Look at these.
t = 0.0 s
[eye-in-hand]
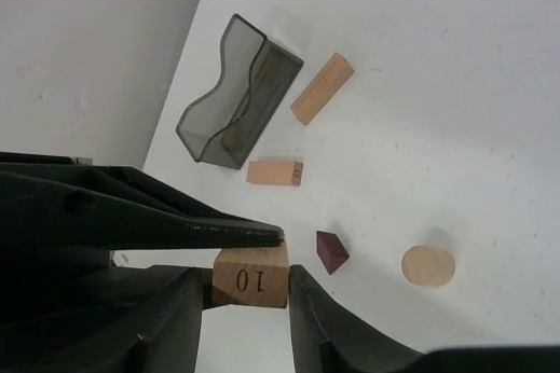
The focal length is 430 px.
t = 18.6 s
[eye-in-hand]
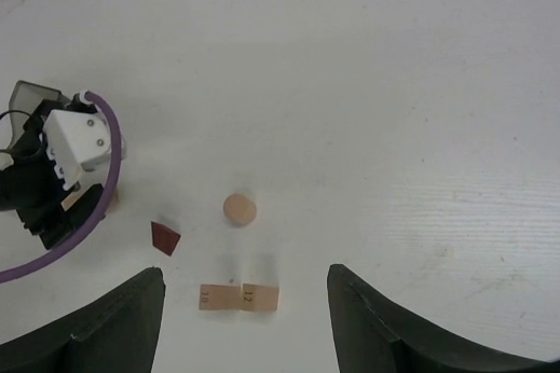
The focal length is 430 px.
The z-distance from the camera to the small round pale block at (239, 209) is 459 millimetres.
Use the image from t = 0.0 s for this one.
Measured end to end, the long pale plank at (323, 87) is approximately 78 millimetres.
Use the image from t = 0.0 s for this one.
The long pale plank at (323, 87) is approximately 27 millimetres in width.
